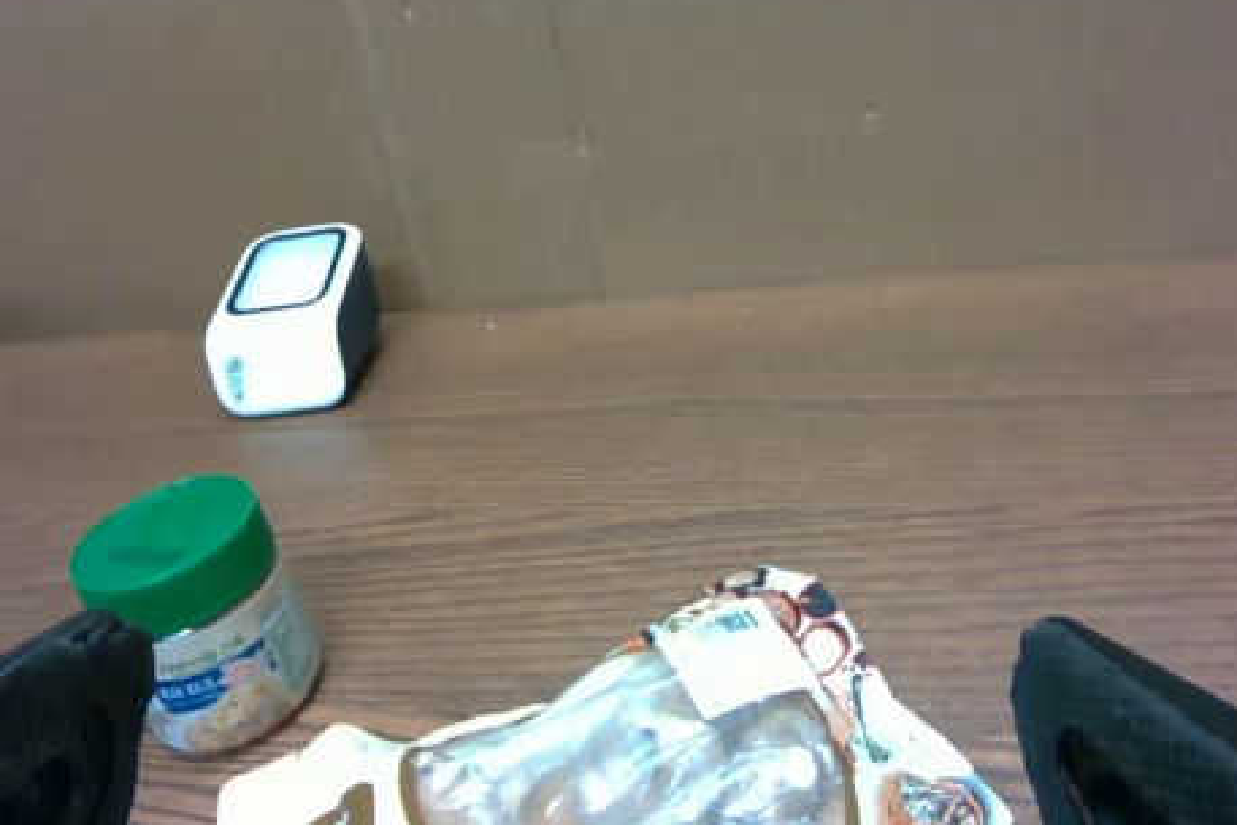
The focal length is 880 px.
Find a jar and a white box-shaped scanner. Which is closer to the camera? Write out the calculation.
Jar: pixel (177, 561), depth ~ 29.9 cm
White box-shaped scanner: pixel (290, 342), depth ~ 54.9 cm
Comparison: 29.9 < 54.9
Closer: jar
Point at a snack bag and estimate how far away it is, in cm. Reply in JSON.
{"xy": [734, 723], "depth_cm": 26.2}
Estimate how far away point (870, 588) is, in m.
0.347
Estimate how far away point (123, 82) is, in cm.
67.4
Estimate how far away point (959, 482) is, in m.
0.395
